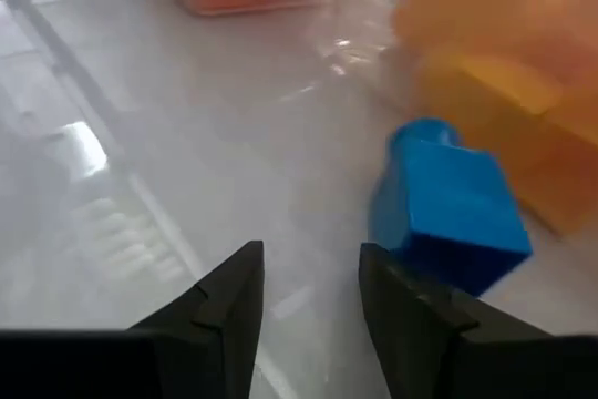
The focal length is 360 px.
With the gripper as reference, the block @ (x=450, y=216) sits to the right.
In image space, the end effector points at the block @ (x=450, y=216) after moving up.
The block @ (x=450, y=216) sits 9 cm from the camera.
